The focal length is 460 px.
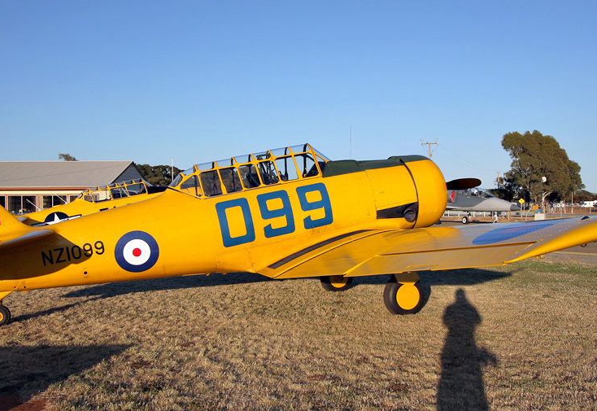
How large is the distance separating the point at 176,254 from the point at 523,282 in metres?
7.18

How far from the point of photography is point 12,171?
4349 centimetres

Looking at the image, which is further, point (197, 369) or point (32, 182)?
point (32, 182)

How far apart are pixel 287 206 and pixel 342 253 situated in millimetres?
1174

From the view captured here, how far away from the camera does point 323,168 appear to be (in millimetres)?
7630

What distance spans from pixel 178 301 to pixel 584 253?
14577 millimetres

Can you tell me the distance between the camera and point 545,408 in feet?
12.3

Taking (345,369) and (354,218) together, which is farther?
(354,218)

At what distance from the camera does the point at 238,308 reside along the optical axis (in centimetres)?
739

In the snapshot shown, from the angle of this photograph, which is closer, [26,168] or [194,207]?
[194,207]

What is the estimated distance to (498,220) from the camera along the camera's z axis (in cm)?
4168

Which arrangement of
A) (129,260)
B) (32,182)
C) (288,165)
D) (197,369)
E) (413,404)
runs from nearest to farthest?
(413,404) < (197,369) < (129,260) < (288,165) < (32,182)

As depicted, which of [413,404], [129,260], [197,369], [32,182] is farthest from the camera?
[32,182]

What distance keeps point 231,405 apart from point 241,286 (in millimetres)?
5643

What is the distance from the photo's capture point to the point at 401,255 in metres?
5.93

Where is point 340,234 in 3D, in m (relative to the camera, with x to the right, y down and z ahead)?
(0.67, 0.47, 7.31)

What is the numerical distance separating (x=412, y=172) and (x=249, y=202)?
120 inches

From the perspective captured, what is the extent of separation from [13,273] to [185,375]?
3.08 metres

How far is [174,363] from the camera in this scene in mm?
4815

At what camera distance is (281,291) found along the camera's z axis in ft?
28.8

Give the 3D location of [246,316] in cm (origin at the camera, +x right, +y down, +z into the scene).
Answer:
(-81, 170, 690)

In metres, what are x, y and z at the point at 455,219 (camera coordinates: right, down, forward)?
(14.61, 1.32, 42.85)

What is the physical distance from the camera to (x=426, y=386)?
13.8 feet
